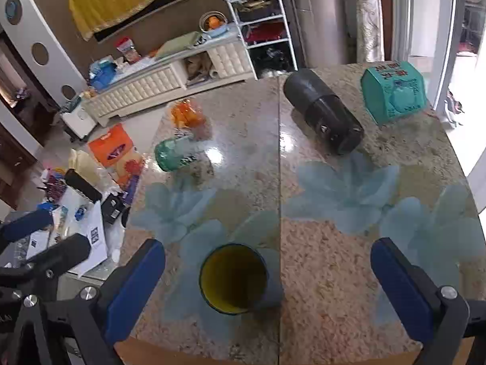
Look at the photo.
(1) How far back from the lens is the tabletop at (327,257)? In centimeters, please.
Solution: approx. 32 centimeters
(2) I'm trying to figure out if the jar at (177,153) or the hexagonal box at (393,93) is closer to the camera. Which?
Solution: the hexagonal box
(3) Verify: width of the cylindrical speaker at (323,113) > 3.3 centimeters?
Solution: yes
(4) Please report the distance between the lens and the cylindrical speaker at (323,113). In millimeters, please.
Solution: approx. 380 millimeters
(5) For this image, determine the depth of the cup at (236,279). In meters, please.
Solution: approx. 0.30 meters
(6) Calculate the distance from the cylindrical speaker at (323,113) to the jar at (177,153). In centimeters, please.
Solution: approx. 27 centimeters
